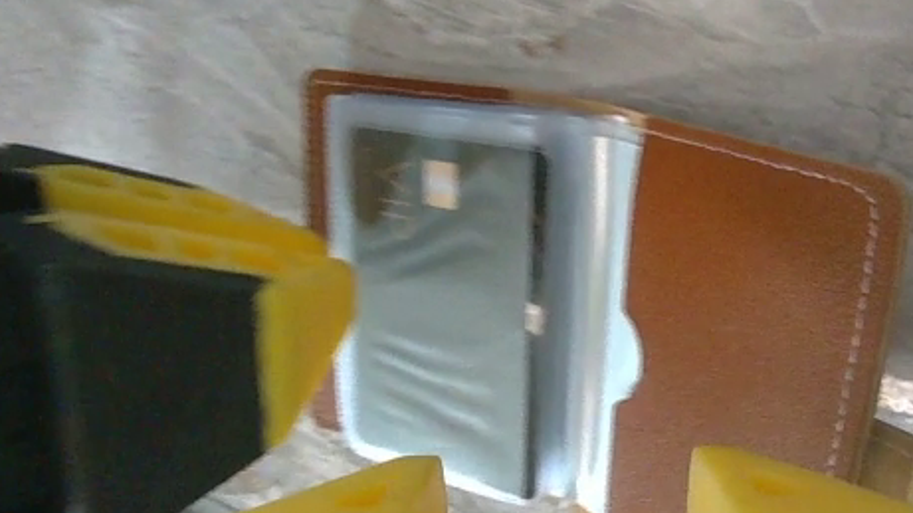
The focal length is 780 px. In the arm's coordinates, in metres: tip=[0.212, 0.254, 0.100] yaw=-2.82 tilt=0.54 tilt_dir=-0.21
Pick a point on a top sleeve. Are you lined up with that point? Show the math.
Top sleeve: pixel (444, 313)
Where the gripper would land: (725, 315)
Offset right in the picture ≈ -0.068 m
Offset up in the picture ≈ -0.009 m
Picture right, in the arm's axes = (cos(yaw), sin(yaw)) = (cos(-2.82), sin(-2.82)) = (-0.949, -0.316)
Picture up, in the arm's axes = (-sin(yaw), cos(yaw)) = (0.316, -0.949)
Move = offset right · picture right + offset up · picture up = -0.068 · (-0.949, -0.316) + (-0.009) · (0.316, -0.949) = (0.062, 0.030) m
New position = tip + move = (0.212, 0.254) + (0.062, 0.030) = (0.274, 0.284) m
Length of the move = √(0.062² + 0.030²) = 0.069 m
Lined up (within 0.02 m)? 0.069 ≥ 0.02, so no
